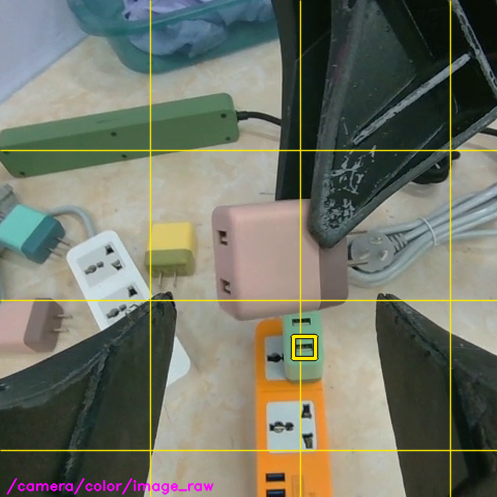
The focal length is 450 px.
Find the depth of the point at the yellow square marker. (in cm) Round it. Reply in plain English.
The camera is 29 cm from the point at the yellow square marker.
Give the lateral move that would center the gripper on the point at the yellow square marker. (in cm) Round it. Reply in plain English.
Close to 2 cm right.
